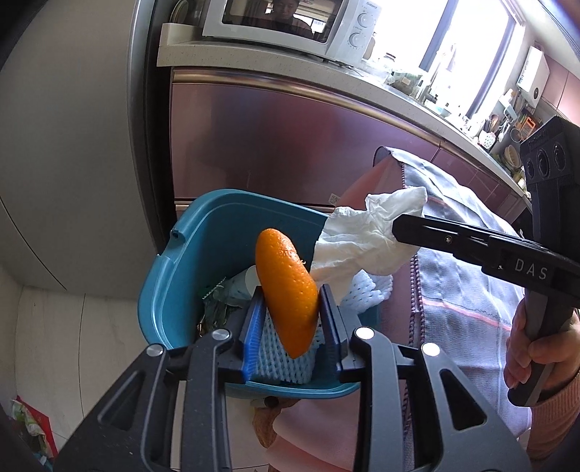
Of the point at column 394, row 336 and the point at column 117, row 288, the more distant from the viewpoint is the point at column 117, row 288.
The distance from the camera to the point at column 276, row 76 is 0.336 meters.
distance from the point at column 114, row 330 to the point at column 355, row 69 is roughly 1.270 meters
The z-distance from the camera to the point at column 114, row 330 is 0.588 meters.
From the lens, the point at column 434, row 85 is about 0.818 meters away.
